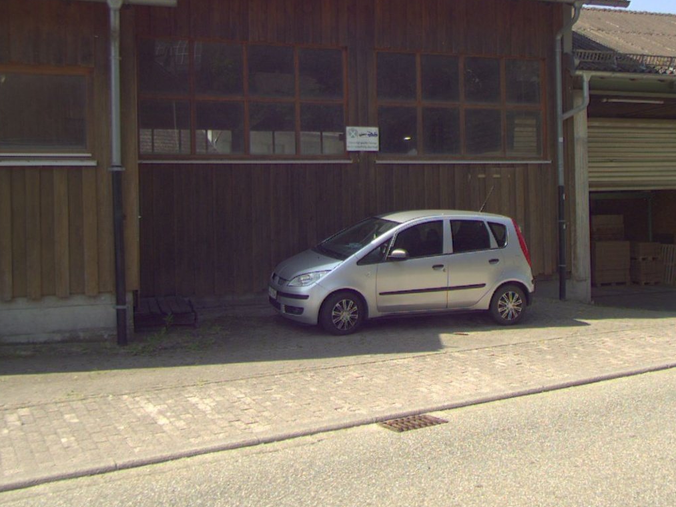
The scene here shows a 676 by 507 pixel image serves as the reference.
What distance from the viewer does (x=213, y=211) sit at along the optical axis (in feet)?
34.0

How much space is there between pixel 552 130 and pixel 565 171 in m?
0.79

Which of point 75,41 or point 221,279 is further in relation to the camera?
point 221,279

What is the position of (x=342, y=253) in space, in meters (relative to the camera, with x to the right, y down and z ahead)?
(0.06, 0.00, 8.56)

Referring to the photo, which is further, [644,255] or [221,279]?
[644,255]

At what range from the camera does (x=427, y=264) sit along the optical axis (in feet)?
29.5

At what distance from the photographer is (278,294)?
8.70 m

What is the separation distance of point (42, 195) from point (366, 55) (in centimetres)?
589

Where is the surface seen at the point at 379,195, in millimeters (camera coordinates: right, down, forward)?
(703, -967, 11258)

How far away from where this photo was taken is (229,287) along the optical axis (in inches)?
419

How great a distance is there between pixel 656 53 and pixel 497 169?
4.55m

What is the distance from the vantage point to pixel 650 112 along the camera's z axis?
19.2 m

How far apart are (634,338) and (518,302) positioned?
1.58 m

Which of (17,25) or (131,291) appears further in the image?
(131,291)

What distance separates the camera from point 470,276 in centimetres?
922

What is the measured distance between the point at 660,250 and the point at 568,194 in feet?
33.9

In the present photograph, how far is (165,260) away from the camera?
10.2 metres

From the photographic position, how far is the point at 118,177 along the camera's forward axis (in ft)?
25.4

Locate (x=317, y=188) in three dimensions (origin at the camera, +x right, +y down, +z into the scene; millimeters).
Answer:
(-352, -1046, 10893)

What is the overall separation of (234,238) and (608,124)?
12.7 m

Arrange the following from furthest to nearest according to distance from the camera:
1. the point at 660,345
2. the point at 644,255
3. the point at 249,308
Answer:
the point at 644,255, the point at 249,308, the point at 660,345

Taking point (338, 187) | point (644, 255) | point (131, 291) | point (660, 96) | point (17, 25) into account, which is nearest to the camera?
point (17, 25)

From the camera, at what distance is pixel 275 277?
8.94 metres
